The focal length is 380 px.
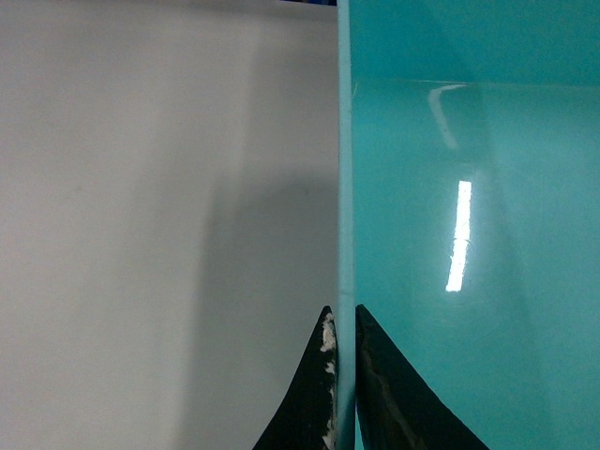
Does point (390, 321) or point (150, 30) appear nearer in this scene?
point (390, 321)

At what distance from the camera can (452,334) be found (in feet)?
0.57

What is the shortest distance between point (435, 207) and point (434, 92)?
74mm

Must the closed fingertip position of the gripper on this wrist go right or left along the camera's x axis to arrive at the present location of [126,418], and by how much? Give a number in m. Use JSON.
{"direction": "left", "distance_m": 0.113}

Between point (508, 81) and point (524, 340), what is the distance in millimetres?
149

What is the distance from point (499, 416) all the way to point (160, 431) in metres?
0.18

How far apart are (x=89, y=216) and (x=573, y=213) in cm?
31.6

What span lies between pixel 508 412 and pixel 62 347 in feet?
0.81

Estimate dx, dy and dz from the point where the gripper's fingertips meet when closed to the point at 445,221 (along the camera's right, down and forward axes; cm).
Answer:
(6.2, -2.8, 9.3)

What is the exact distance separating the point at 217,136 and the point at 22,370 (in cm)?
21.7

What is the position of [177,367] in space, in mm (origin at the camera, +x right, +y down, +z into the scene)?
(-80, 83, 232)

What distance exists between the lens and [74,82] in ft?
1.17

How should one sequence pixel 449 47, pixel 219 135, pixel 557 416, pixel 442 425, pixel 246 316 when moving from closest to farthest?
pixel 442 425 → pixel 557 416 → pixel 449 47 → pixel 246 316 → pixel 219 135

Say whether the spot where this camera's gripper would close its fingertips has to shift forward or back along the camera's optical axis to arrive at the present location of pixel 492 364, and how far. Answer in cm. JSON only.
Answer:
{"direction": "forward", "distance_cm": 6.9}

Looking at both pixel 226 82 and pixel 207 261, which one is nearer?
pixel 207 261

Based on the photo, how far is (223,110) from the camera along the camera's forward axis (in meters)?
0.35

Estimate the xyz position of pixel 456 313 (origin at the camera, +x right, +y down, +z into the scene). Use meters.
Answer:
(0.070, 0.038, 0.176)

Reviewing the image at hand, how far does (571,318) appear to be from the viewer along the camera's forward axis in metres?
0.18

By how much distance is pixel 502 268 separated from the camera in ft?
0.61

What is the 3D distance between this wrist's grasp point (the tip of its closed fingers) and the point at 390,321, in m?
0.08

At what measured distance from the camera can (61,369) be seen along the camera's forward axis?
0.23 meters

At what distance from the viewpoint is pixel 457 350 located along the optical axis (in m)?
0.17

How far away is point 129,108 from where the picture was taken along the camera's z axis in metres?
0.34

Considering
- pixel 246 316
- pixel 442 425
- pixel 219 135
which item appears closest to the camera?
pixel 442 425

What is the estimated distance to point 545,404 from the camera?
16.4cm

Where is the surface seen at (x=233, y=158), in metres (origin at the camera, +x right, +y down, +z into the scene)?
(-0.061, -0.062, 0.318)

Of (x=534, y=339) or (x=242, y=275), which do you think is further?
(x=242, y=275)
